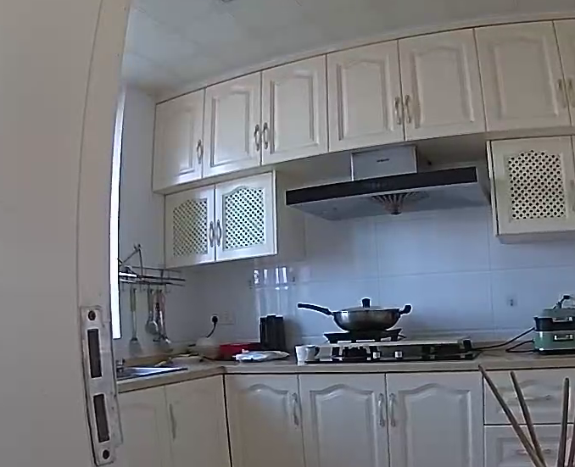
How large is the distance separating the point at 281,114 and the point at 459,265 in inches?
44.59

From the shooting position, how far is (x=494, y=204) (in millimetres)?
2140

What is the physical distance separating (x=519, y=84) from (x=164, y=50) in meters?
1.646

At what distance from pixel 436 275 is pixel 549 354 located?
71.4 centimetres

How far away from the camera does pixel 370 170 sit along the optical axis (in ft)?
7.710

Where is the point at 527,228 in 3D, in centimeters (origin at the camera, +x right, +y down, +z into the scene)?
(100.2, -4.7, 206.1)

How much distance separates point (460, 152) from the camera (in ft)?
7.544

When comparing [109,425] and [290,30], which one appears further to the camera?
[290,30]

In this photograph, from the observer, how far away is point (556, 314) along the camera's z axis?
186.3 cm

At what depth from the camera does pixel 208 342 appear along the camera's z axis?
9.586 ft

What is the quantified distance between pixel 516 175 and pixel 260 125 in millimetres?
1243

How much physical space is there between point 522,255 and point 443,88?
2.792ft

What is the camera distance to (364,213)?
255.9 centimetres

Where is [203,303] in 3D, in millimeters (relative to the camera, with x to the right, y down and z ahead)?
(-498, 398, 3048)

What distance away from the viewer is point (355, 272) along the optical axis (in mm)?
2632

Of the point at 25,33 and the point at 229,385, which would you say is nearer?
the point at 25,33

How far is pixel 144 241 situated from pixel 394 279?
1.341m

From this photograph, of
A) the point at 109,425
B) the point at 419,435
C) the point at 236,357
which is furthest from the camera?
the point at 236,357

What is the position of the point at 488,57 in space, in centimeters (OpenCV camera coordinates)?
(84.8, -81.5, 212.8)

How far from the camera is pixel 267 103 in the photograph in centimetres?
261.2

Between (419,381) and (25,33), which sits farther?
(419,381)

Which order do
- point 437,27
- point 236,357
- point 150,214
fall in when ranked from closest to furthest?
point 437,27 → point 236,357 → point 150,214

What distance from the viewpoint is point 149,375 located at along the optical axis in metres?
1.981
